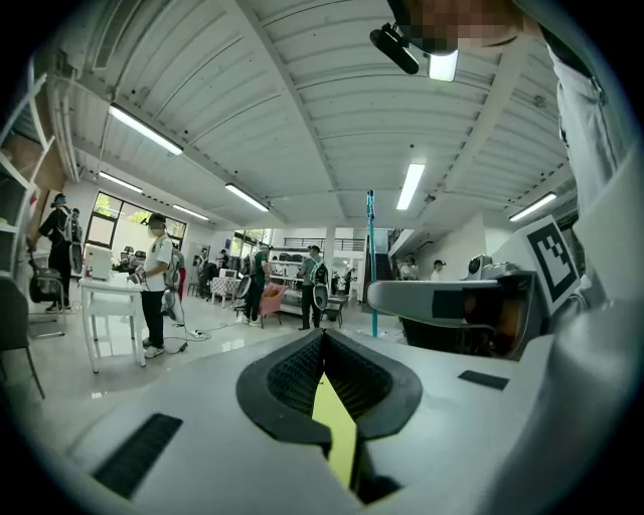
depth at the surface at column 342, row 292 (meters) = 4.87
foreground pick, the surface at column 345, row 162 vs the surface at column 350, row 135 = surface at column 350, row 135
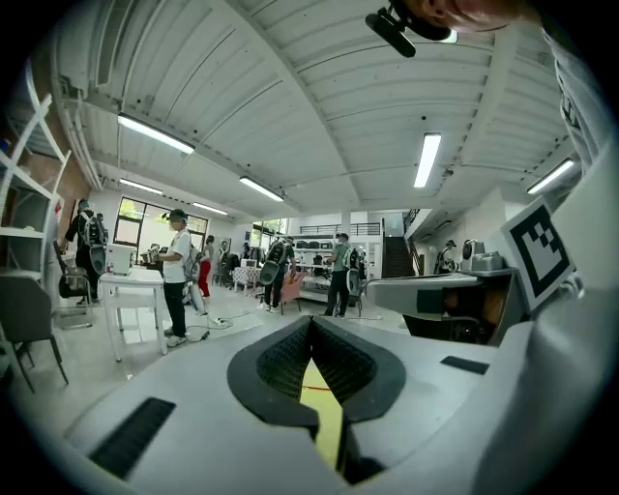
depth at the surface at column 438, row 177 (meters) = 2.24
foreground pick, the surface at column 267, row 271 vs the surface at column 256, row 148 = surface at column 256, row 148
